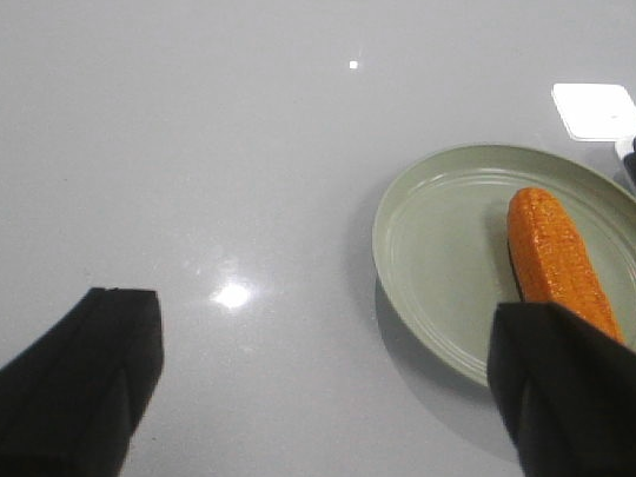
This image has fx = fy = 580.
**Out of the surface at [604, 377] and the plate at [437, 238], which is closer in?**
surface at [604, 377]

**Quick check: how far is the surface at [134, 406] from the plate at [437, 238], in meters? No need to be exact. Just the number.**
0.31

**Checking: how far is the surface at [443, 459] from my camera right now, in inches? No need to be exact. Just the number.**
12

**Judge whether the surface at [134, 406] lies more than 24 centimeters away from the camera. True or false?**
false

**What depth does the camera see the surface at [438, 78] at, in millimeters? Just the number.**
506

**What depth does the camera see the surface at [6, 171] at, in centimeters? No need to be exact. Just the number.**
42

